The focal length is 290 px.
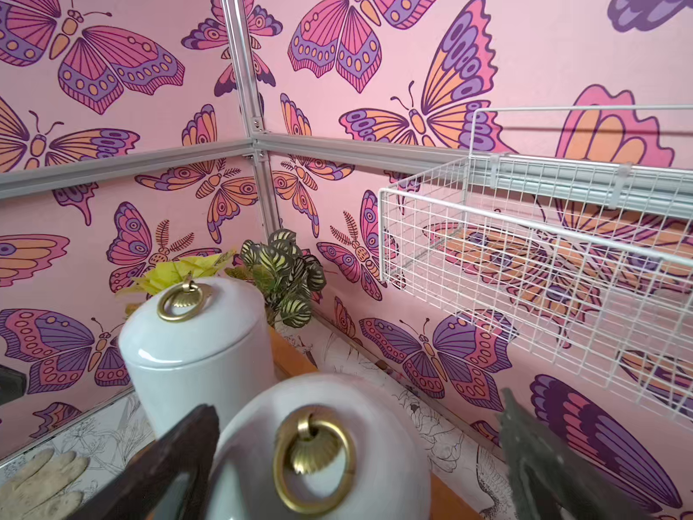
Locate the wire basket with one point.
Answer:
[577, 270]

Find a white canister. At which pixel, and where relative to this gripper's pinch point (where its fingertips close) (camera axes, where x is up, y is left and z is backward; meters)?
(253, 441), offset (-0.004, 0.033, 0.003)

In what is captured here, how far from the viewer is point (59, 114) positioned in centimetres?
47.7

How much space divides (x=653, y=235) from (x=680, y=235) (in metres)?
0.016

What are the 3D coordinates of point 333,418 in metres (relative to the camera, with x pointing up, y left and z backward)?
(-0.045, 0.004, -0.089)

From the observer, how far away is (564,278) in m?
0.328

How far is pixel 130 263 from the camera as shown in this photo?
602 mm

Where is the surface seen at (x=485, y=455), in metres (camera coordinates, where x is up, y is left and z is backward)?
(-0.280, -0.214, -0.447)

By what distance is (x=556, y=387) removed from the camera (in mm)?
380

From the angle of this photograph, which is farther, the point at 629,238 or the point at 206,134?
the point at 206,134

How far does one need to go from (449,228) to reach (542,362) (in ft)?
0.679

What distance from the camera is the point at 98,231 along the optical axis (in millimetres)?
553

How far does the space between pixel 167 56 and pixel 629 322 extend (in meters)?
0.790

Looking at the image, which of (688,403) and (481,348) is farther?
(481,348)

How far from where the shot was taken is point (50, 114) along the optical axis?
1.545 feet

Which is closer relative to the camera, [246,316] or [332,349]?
[246,316]

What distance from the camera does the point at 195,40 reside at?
567 mm

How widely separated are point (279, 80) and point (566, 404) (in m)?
0.689

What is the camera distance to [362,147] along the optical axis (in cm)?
42.8
